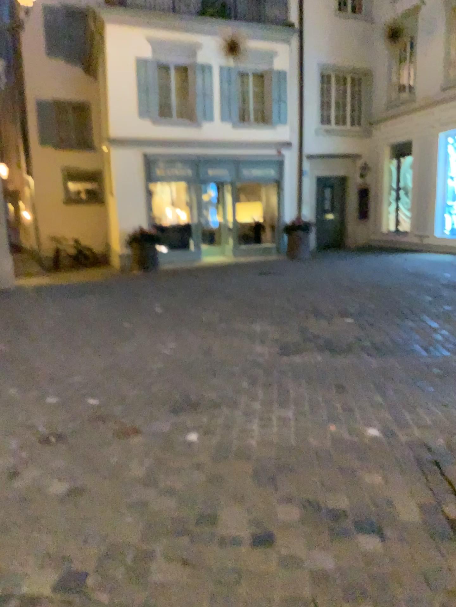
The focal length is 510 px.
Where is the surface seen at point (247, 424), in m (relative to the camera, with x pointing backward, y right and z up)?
(-3.02, 0.12, -0.76)

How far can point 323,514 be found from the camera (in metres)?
2.14

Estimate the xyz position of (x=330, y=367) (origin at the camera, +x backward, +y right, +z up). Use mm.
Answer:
(-4082, 827, -568)

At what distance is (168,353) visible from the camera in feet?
15.2

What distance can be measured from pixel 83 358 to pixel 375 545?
3219 mm

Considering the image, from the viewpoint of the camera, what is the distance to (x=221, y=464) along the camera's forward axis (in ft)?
8.38

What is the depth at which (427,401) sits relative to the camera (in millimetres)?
3320

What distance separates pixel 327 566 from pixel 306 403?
151cm

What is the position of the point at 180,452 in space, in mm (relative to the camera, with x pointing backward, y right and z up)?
(-2691, -246, -826)

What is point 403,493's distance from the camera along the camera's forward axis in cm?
227

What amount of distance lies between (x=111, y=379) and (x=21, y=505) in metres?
1.69

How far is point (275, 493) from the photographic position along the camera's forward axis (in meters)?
2.30

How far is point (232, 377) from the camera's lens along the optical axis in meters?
3.91

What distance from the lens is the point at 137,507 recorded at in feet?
7.31

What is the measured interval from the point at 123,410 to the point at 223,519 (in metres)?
1.35

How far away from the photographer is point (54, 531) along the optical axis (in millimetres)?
2086

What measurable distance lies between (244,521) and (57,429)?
1423 mm
